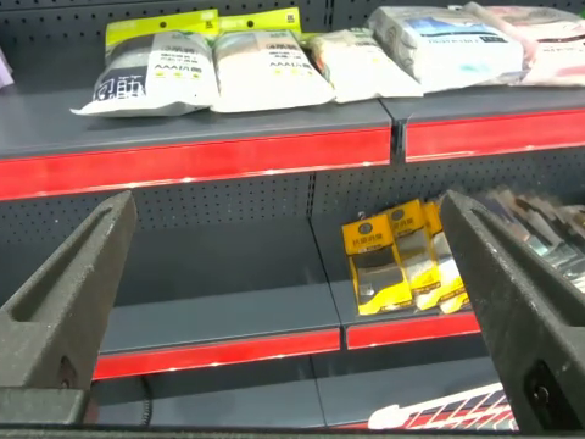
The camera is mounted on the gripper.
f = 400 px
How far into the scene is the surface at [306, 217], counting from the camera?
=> Approx. 35.6 in
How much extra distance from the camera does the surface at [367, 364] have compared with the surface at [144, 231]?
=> Approx. 8.9 in
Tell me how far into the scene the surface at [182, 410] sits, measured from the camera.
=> Approx. 38.1 in
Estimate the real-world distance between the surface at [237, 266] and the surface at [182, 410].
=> Approx. 17.4 in
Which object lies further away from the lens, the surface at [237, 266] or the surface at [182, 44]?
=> The surface at [237, 266]
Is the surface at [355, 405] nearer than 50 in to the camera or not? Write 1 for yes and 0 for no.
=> 1
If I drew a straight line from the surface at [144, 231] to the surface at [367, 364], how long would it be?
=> Approx. 26.3 in
